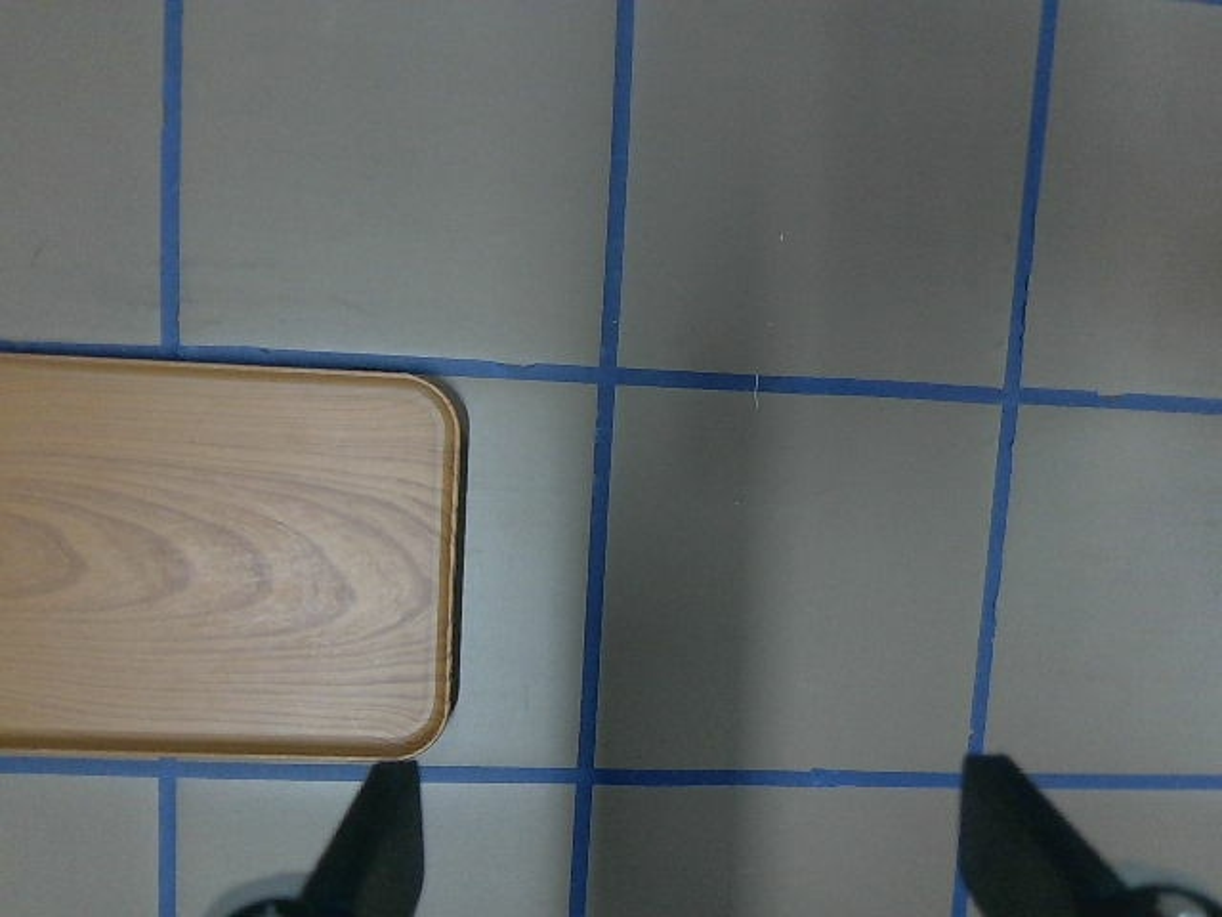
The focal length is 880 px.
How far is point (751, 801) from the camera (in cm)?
54.3
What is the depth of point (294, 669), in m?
0.511
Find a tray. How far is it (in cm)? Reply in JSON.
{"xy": [231, 535], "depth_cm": 50.1}
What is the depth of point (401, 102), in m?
0.486
